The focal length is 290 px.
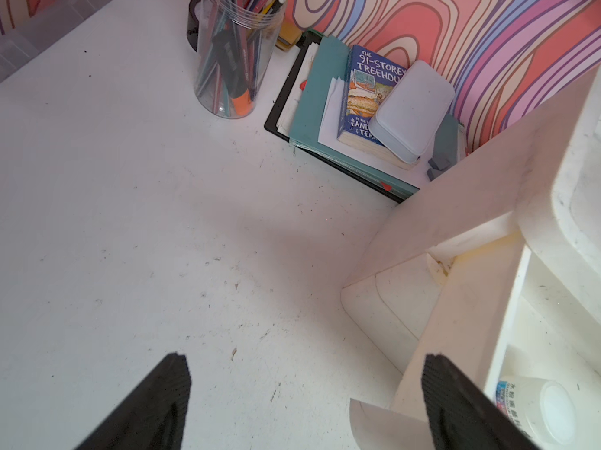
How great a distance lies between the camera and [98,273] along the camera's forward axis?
0.931ft

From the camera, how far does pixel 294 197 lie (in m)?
0.39

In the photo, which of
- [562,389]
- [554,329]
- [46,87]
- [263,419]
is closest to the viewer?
[562,389]

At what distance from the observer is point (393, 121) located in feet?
1.31

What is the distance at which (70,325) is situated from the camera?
0.866 ft

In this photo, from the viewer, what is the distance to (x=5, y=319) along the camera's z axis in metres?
0.25

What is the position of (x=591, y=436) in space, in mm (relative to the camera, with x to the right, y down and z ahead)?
(228, 155, 225)

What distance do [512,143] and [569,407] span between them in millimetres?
195

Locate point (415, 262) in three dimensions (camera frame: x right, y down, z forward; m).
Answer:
(0.102, 0.030, 0.255)

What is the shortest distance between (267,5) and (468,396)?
330 millimetres

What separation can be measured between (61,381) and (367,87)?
1.599 ft

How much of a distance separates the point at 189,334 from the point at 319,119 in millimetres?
313

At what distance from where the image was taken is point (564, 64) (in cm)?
43.9

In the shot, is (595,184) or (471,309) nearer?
(471,309)

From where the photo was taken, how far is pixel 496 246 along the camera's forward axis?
196mm

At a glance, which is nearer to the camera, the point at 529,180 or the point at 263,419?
the point at 529,180

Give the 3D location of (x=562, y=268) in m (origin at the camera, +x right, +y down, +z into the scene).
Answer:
(0.154, 0.024, 0.165)

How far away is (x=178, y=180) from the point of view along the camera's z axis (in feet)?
1.12

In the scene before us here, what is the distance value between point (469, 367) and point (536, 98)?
55.5cm

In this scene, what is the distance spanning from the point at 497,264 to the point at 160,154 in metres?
0.35

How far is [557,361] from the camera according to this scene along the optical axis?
0.24 m

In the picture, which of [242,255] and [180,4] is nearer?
[242,255]

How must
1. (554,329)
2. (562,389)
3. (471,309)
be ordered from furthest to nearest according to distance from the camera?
1. (554,329)
2. (562,389)
3. (471,309)
